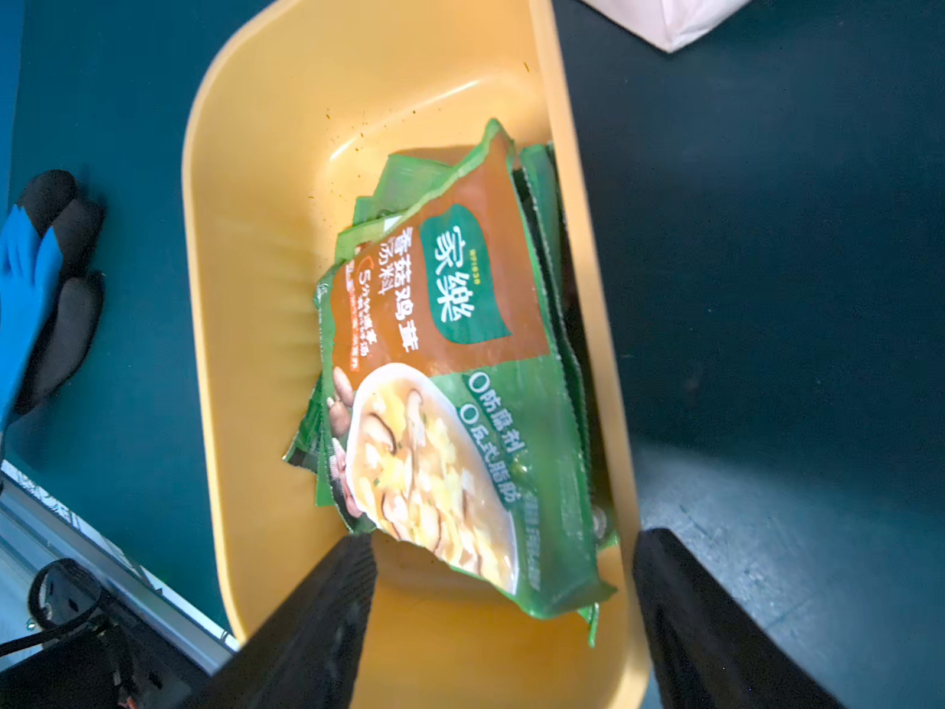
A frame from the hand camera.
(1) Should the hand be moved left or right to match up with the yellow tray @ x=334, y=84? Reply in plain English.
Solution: Pretty sure it's left.
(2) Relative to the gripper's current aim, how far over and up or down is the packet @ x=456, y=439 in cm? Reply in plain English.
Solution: About 1.1 centimeters to the left and 1.2 centimeters up.
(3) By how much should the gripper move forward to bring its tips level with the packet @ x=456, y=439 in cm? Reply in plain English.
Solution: About 2.9 centimeters.
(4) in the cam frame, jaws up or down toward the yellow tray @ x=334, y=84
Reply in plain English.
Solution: Head up to aim at the yellow tray @ x=334, y=84.
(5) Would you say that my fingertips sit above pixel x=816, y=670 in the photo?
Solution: Yes.
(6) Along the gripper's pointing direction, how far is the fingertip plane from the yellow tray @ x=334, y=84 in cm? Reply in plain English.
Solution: Roughly 15.7 centimeters.
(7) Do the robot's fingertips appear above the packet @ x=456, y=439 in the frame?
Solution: No.
